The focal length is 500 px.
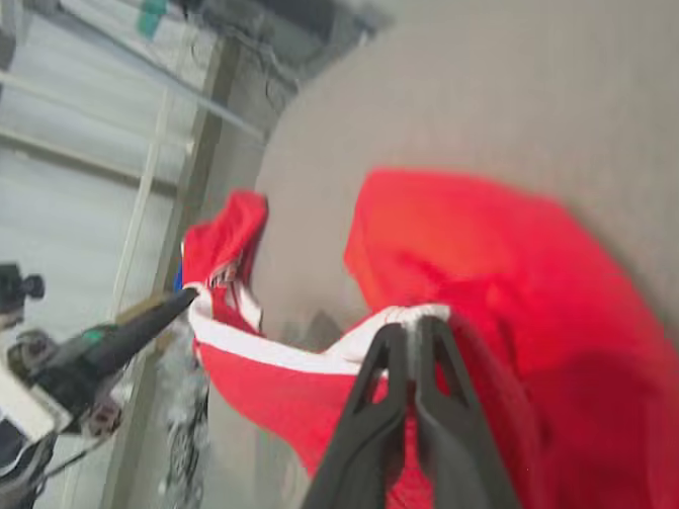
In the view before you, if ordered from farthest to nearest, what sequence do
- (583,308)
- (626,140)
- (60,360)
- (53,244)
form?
(53,244) > (60,360) > (626,140) > (583,308)

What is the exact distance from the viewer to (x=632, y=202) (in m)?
0.21

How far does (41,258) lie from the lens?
176.2 cm

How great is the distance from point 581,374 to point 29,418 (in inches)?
12.43

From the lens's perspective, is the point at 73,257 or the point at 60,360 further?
the point at 73,257

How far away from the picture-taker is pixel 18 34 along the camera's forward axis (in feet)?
3.95

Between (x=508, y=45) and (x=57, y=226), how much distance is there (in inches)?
69.75

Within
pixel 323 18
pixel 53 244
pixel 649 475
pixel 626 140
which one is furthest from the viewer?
pixel 53 244

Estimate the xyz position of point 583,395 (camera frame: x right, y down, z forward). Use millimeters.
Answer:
(91, 53, 177)

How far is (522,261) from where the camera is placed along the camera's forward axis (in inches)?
8.54

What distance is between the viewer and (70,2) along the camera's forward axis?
1.25 metres

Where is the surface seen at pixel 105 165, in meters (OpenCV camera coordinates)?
(-0.776, -0.299, 1.772)

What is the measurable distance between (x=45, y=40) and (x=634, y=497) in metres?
1.95

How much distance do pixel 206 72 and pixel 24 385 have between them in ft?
5.16

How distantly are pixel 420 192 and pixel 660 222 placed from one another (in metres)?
0.14

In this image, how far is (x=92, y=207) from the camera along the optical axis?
1787mm

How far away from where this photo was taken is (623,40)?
0.24 metres

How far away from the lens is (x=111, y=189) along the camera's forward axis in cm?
179.9

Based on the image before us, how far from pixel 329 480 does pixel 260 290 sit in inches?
19.33

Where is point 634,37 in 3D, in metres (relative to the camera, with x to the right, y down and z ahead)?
(0.152, -0.112, 0.237)

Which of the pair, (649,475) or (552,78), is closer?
(649,475)

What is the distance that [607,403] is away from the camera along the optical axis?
0.17 m

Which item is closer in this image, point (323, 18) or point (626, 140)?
point (626, 140)
